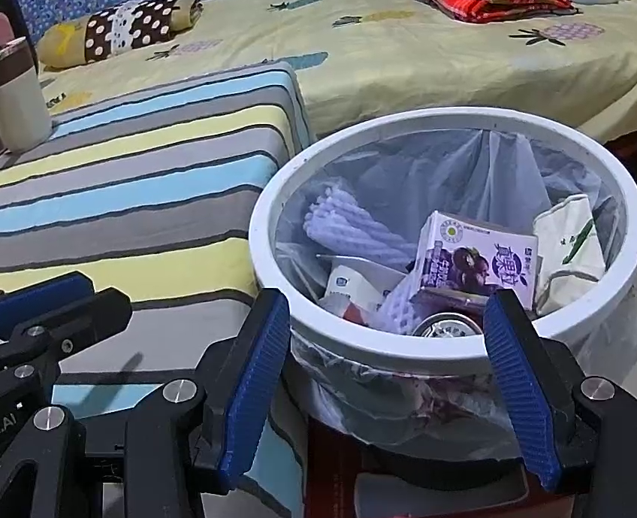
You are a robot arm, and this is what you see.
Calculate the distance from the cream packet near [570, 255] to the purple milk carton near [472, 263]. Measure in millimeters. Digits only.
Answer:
67
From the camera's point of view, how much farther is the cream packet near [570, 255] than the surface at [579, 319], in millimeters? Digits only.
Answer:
83
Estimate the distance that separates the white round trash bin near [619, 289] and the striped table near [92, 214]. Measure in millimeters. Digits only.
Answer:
359
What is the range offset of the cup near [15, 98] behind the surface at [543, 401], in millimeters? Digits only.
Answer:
378
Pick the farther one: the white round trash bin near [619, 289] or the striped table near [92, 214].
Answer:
striped table
